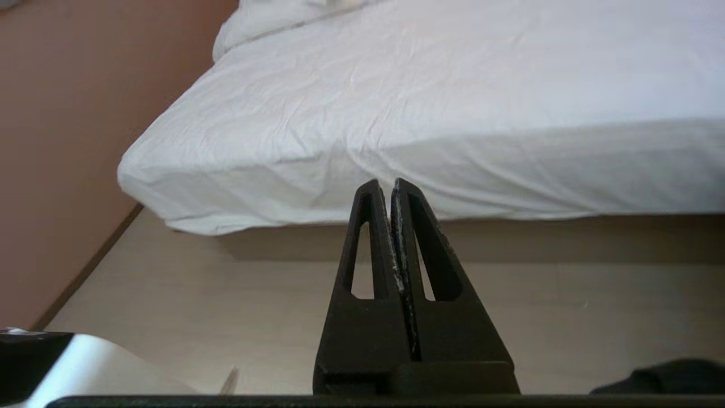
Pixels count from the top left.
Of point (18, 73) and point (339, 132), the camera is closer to point (339, 132).
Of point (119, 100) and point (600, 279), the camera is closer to point (600, 279).
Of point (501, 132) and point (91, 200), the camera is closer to point (501, 132).
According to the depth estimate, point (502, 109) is 757 millimeters from the camera.
